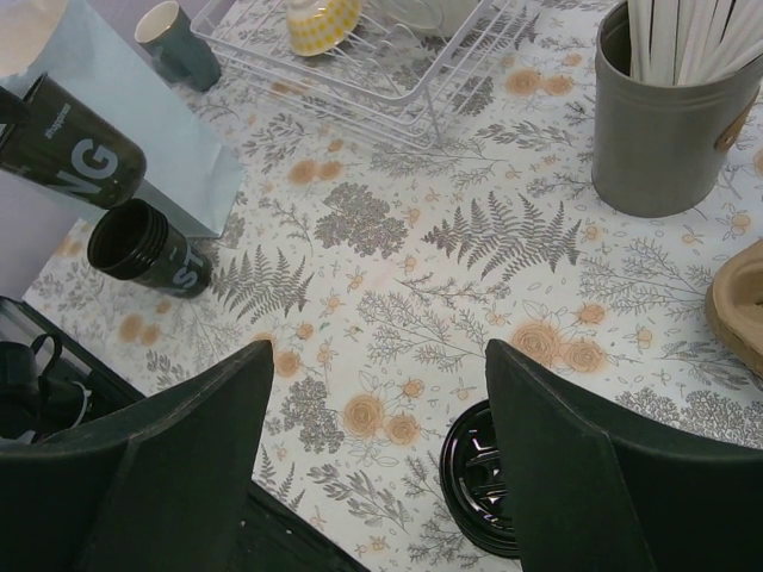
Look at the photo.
1. x, y, z in millimeters of the small black disposable cup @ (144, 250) relative to the camera (x right, y down, z forward)?
(-250, -43, 491)
2. State the position of the dark mug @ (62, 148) relative to the fingertips of the gripper as x, y, z values in millimeters, with the camera axes being x right, y down, z forward.
(-249, -131, 214)
